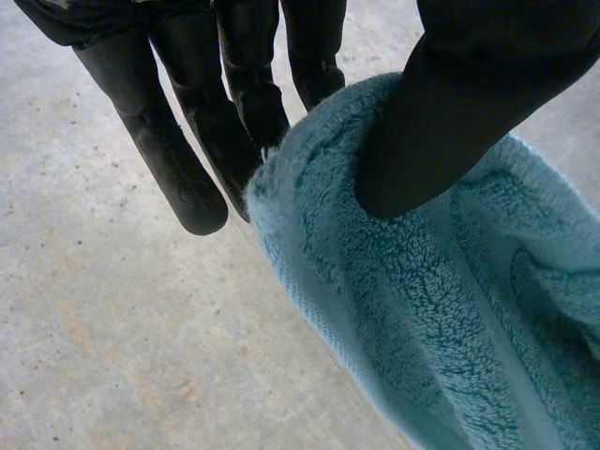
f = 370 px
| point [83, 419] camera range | 59.2 centimeters |
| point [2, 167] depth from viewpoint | 69.9 centimeters |
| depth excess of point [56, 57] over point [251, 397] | 14.7 centimeters |
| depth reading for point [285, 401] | 65.2 centimeters |
